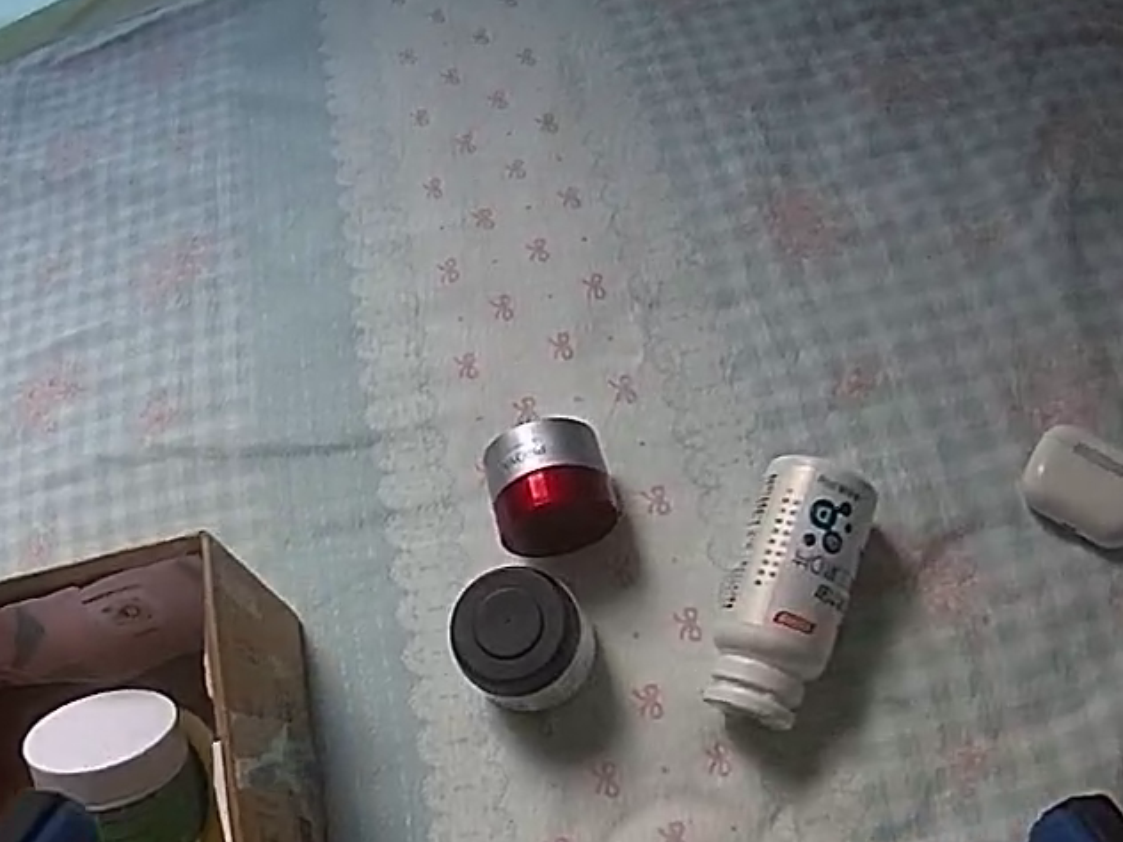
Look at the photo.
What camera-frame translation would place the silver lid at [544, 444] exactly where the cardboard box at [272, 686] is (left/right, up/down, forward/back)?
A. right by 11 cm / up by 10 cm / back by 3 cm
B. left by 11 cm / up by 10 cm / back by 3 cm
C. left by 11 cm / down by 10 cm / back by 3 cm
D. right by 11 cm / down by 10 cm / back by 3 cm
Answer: C
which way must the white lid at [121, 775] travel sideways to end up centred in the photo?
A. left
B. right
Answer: B
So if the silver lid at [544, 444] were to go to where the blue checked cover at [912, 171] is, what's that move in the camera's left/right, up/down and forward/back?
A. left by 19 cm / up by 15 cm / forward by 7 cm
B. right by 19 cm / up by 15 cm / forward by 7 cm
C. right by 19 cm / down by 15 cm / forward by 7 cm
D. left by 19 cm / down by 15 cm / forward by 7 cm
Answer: B
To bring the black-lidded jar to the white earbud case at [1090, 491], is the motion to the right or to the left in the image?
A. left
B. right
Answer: B
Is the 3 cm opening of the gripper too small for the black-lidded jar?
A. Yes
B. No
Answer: A
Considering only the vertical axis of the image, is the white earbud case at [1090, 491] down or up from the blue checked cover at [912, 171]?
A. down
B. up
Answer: A
